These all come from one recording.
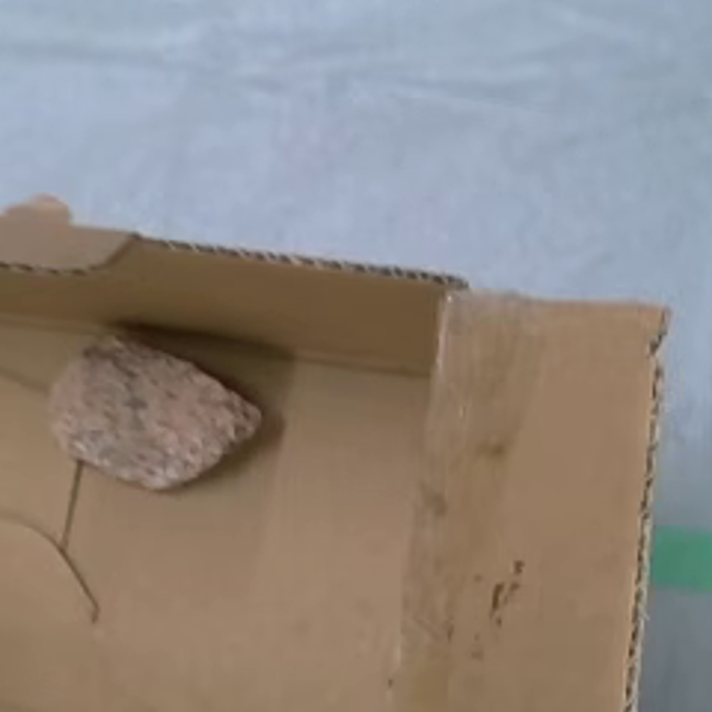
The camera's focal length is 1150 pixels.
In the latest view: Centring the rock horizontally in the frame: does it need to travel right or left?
right
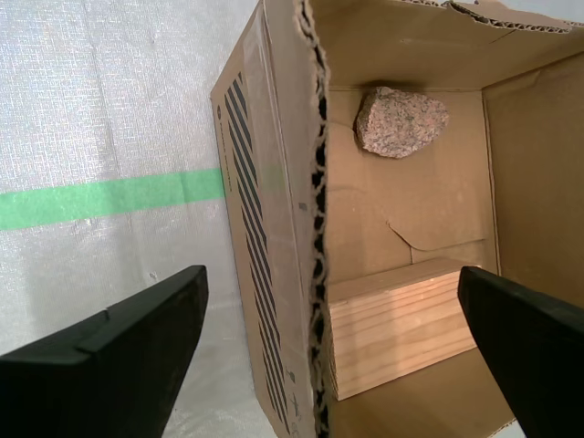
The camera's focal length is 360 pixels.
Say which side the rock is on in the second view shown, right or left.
right
